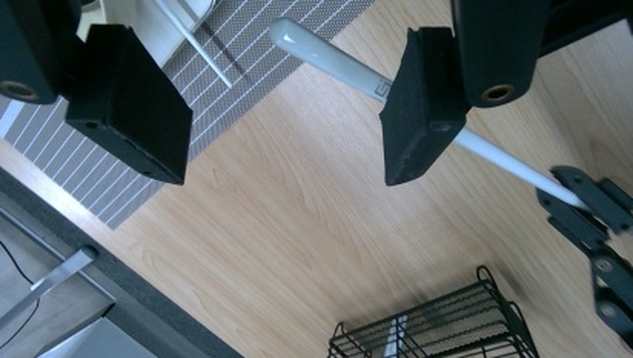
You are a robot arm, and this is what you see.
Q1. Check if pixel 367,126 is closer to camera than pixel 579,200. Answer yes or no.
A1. No.

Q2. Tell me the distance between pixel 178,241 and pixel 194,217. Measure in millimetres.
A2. 49

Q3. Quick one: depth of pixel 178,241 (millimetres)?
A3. 400

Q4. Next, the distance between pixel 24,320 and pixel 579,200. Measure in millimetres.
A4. 2390

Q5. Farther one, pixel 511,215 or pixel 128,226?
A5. pixel 128,226

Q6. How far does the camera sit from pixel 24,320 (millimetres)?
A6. 1725

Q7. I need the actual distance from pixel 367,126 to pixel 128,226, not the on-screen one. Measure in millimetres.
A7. 312

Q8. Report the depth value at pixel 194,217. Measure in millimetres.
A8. 376

